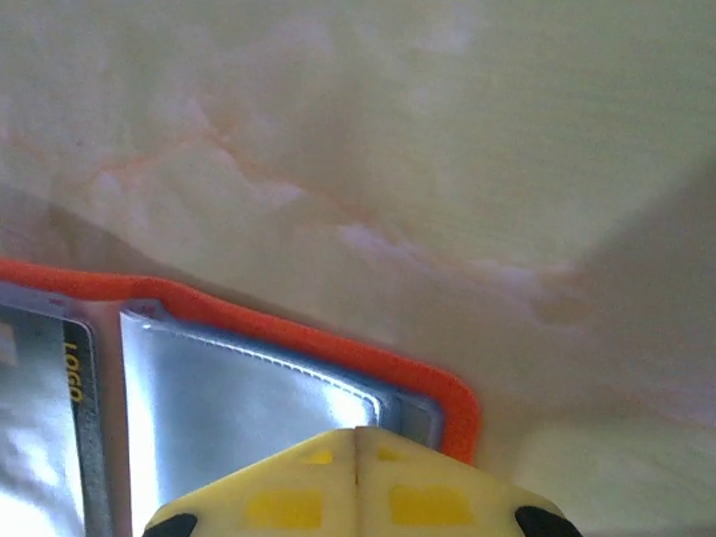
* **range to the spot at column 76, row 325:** 110 mm.
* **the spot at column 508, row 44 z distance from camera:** 71 mm.
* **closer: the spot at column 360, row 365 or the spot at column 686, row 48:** The spot at column 686, row 48.
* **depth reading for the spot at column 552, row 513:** 64 mm.
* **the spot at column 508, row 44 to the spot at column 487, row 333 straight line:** 43 mm.
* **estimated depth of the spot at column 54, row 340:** 114 mm.
